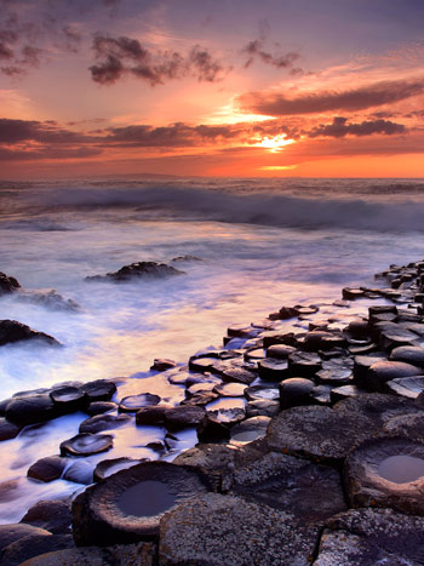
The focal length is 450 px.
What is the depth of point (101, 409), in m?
4.281
